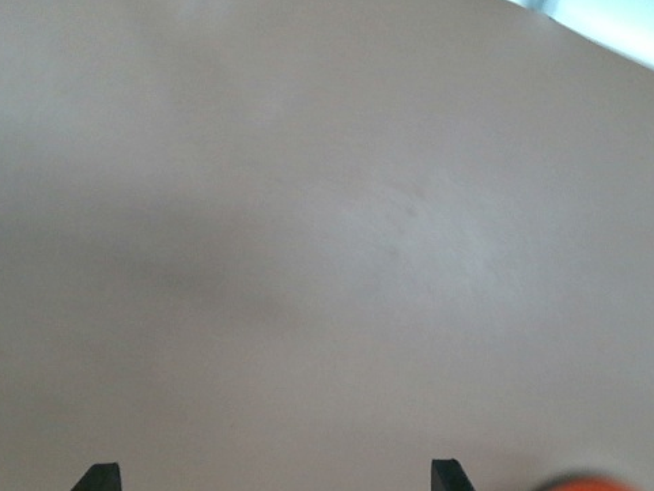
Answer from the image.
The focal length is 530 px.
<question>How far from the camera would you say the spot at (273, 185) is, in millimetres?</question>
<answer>520 millimeters</answer>
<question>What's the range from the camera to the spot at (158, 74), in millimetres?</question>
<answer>507 millimeters</answer>
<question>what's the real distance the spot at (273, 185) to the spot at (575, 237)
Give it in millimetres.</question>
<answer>309 millimeters</answer>
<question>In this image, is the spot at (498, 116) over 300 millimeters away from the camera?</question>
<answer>yes</answer>
